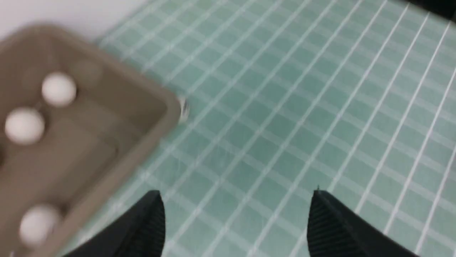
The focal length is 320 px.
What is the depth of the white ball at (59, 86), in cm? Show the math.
Real size ≈ 4.4 cm
Endpoints: (59, 72), (59, 106)
Size in pixels = 106 − 72 = 34 px
Distance = focal length × real size / size in pixels = 320 × 4.4 / 34 = 41.4 cm
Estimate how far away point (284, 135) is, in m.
0.459
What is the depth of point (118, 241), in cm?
8.1
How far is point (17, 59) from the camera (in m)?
0.367
